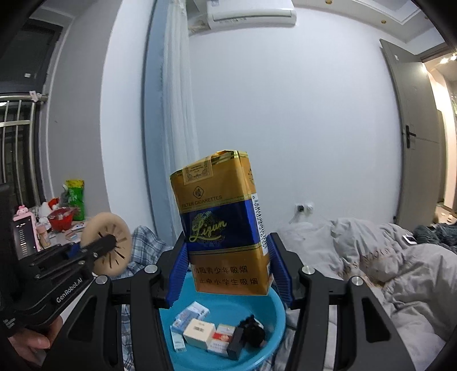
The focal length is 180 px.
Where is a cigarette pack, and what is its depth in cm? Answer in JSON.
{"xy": [225, 225], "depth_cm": 9.4}
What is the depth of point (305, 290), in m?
0.064
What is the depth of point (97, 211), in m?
0.682
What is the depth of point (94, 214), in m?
0.689
